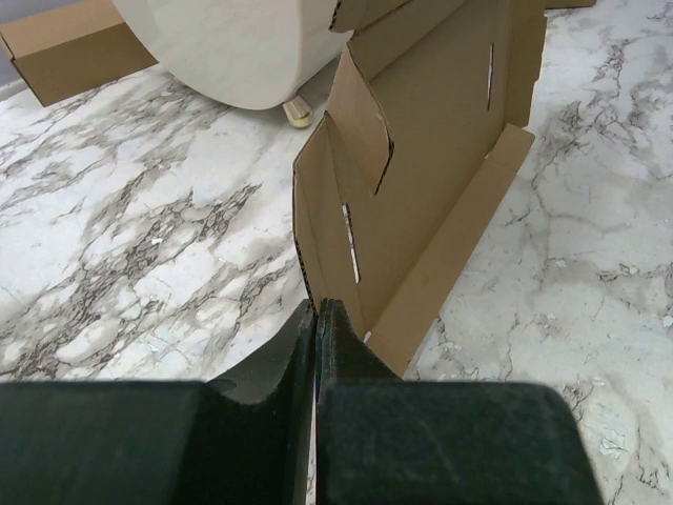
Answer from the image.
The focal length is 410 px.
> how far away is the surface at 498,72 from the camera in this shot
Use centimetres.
Somewhere near 28.1 centimetres.
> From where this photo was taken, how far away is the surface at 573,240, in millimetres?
That's 289 millimetres.
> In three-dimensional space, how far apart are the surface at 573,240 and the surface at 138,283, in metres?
Somewhere around 0.307 metres.
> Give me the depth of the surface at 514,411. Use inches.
1.3 inches, roughly.
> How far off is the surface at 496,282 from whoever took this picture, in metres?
I'd estimate 0.272 metres.
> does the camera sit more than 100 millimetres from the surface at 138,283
Yep.
